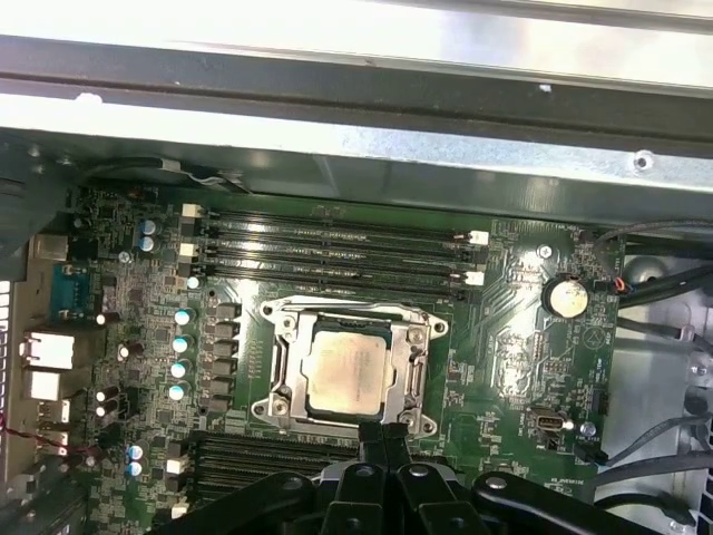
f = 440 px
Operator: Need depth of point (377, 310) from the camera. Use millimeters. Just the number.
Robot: 240
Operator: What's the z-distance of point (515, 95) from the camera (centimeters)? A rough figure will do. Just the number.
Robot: 9
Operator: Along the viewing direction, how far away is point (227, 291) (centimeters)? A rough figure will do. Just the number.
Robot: 24
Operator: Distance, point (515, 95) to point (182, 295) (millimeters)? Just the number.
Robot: 207
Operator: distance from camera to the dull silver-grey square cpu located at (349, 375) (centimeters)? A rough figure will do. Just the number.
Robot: 24
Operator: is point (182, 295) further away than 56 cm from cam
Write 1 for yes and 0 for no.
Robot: 0
